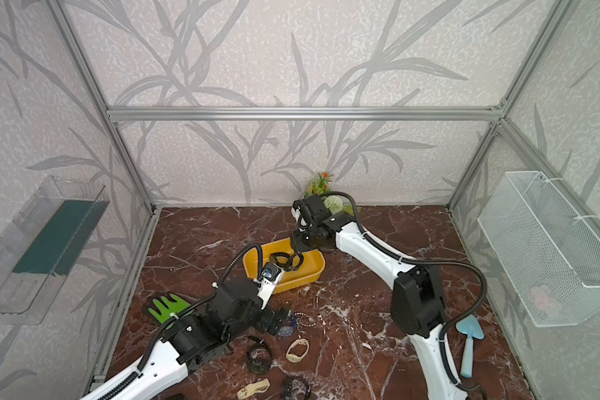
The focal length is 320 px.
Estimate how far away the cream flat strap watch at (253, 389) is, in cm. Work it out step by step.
Endpoints: (236, 396), (270, 382)
Physical span ≈ 8.8 cm
Apparent span = √((270 − 236)² + (396 − 382)²) = 37 px
Distance from the camera = focal length × physical span ÷ apparent span = 320 × 8.8 ÷ 37 = 76.1 cm
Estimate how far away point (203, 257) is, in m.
1.086
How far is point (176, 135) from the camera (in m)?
1.039
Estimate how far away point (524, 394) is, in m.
0.810
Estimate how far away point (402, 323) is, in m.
0.605
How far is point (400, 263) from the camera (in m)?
0.605
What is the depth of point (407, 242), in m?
1.119
